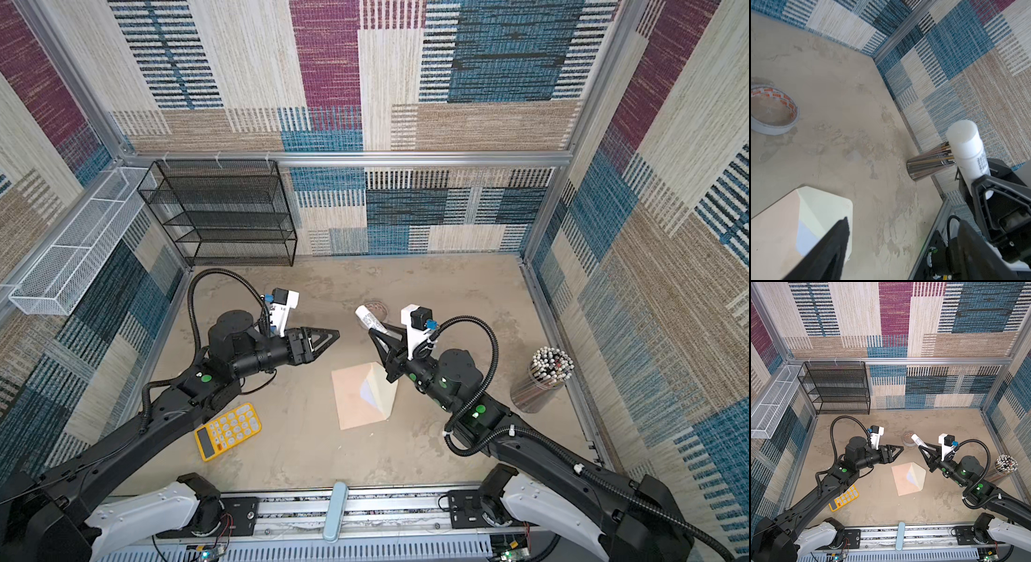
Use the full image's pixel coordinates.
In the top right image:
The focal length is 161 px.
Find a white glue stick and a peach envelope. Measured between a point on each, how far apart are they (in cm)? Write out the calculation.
White glue stick: at (967, 149), depth ≈ 12.2 cm
Peach envelope: at (761, 237), depth ≈ 23.5 cm
Difference across the image ≈ 28.6 cm
Depth difference = 23.5 - 12.2 = 11.3 cm
Distance = √(difference across the image² + depth difference²) = √(28.6² + 11.3²) = 30.8 cm
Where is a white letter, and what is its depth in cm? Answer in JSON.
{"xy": [806, 237], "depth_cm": 27.5}
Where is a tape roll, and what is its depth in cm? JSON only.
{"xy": [767, 110], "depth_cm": 31.4}
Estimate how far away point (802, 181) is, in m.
0.308
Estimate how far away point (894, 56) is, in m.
0.785
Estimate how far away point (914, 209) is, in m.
0.533
